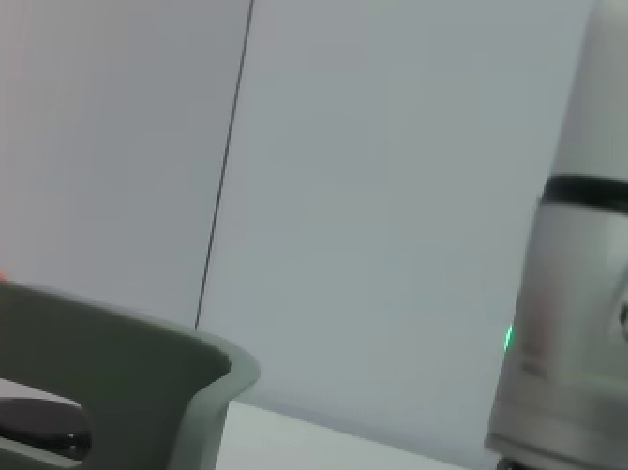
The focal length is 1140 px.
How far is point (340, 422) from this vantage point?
3.085ft

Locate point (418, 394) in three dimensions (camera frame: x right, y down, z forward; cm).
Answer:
(8.5, 12.9, 91.8)

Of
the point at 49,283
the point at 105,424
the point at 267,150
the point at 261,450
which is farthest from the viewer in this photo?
the point at 267,150

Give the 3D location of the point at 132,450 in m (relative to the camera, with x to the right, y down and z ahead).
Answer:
(-0.066, 0.078, 0.414)

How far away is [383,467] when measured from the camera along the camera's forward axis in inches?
33.72

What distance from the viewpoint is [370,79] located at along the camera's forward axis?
2.981 feet

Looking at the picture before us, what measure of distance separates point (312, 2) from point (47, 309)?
0.546 metres

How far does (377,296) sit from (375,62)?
18.7cm

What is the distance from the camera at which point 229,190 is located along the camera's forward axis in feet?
3.135

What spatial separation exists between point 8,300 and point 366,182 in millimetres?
516

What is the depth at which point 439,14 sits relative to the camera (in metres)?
0.887

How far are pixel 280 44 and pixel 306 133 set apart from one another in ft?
0.245

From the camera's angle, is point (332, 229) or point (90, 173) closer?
point (90, 173)

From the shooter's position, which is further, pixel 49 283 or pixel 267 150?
pixel 267 150

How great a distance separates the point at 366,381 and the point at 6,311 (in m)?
0.533

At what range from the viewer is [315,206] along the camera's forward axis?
3.060 feet

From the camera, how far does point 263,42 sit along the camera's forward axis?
36.78 inches

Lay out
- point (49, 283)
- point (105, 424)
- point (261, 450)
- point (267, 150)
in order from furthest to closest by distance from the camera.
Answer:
1. point (267, 150)
2. point (261, 450)
3. point (49, 283)
4. point (105, 424)

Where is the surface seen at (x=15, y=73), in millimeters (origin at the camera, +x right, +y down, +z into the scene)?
(-168, -91, 662)

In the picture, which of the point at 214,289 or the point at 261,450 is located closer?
the point at 261,450

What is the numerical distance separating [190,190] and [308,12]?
17.0 centimetres

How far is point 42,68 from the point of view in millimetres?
685

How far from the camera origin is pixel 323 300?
3.077 feet
